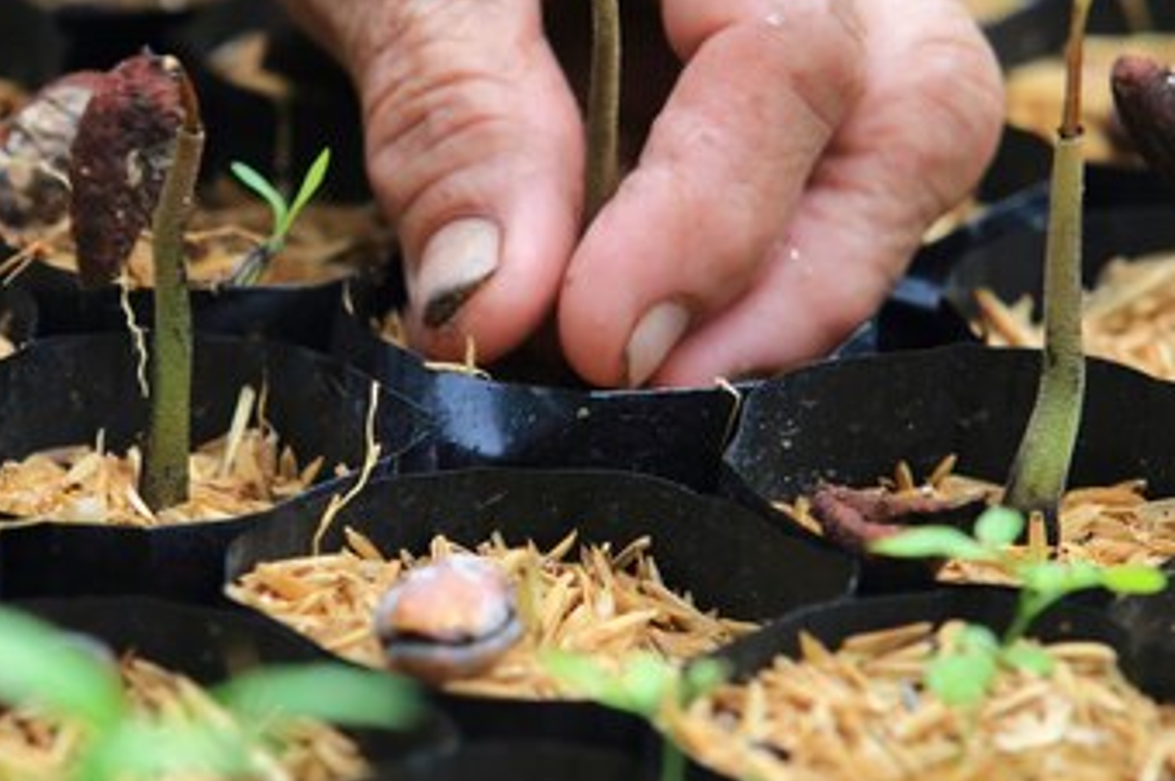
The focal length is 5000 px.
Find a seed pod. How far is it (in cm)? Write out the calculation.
Location: (122, 160)
Endpoints: (88, 288), (150, 53)
Apparent span = sqrt((150 - 88)^2 + (288 - 53)^2) = 243 px
Real span: about 4.2 cm
Depth = focal length * real span / apparent span = 5000 * 4.2 / 243 = 86.4 cm
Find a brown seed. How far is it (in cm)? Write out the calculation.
Location: (447, 620)
Endpoints: (381, 644), (513, 596)
Apparent span = sqrt((513 - 381)^2 + (644 - 596)^2) = 140 px
Real span: about 2.2 cm
Depth = focal length * real span / apparent span = 5000 * 2.2 / 140 = 78.6 cm
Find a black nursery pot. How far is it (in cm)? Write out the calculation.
Location: (551, 516)
Endpoints: (233, 544), (848, 578)
Apparent span = sqrt((848 - 233)^2 + (578 - 544)^2) = 616 px
Real span: about 10.3 cm
Depth = focal length * real span / apparent span = 5000 * 10.3 / 616 = 83.6 cm
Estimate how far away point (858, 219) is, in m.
0.89
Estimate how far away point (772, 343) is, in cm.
87.9
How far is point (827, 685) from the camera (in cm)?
79.7
